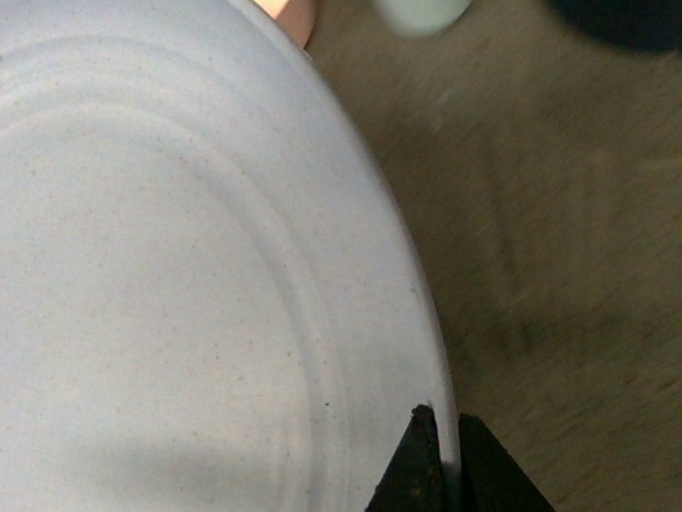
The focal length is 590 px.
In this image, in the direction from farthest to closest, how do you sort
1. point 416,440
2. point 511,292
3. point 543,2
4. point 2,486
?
point 543,2
point 511,292
point 2,486
point 416,440

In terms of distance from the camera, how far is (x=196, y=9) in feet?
0.40

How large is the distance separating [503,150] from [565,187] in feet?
0.13

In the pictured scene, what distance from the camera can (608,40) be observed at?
30.2 cm

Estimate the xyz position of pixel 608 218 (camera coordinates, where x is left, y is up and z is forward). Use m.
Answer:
(-0.122, 0.017, 0.263)

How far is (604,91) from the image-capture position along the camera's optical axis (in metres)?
0.29

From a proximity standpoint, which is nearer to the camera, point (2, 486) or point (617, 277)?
point (2, 486)

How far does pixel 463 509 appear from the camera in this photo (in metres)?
0.08

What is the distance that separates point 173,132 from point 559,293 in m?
0.18

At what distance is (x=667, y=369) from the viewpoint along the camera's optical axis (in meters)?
0.23

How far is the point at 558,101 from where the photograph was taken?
0.30 meters

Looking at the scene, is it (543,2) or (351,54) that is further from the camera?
(351,54)

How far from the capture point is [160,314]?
136 mm

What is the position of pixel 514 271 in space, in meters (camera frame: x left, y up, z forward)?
(-0.080, -0.007, 0.268)

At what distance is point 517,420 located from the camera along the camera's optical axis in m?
0.24

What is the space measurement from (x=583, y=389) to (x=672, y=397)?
34 millimetres

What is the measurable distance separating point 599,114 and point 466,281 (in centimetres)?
10.8

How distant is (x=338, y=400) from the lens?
0.383ft

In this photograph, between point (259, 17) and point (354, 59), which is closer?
point (259, 17)

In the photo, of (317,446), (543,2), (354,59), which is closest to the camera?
(317,446)

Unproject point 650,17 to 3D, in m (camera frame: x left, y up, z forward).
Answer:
(-0.152, 0.117, 0.287)

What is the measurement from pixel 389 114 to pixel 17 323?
23.2cm

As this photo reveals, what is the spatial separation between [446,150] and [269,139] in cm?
20.6
